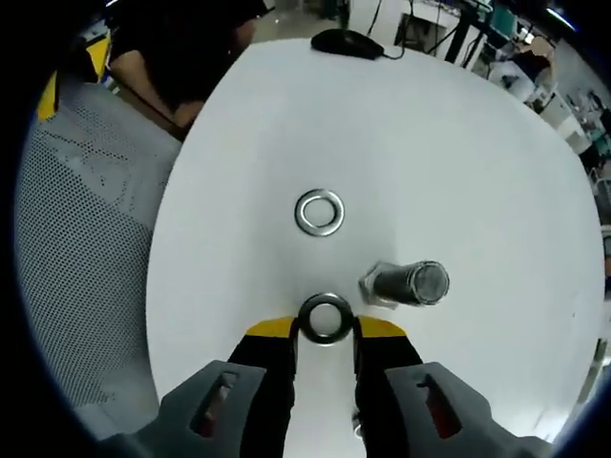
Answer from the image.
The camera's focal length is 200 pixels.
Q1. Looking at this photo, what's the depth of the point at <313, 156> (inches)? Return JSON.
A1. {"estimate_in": 6.3}

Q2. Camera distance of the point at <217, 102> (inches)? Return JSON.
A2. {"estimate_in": 7.5}

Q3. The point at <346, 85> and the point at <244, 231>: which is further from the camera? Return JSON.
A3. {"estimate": "point at <346, 85>"}

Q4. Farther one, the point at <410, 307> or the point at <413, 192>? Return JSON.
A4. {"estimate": "point at <413, 192>"}

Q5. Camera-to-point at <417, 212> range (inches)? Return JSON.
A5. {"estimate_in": 5.8}

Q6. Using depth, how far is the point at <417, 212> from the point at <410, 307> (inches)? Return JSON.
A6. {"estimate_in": 2.9}

